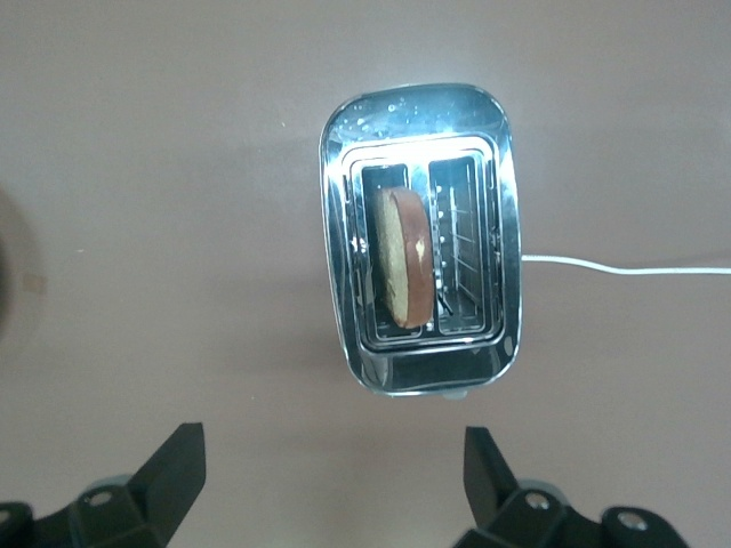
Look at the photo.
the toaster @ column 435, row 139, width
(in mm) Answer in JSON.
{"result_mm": 155}
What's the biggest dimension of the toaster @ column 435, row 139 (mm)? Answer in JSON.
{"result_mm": 248}
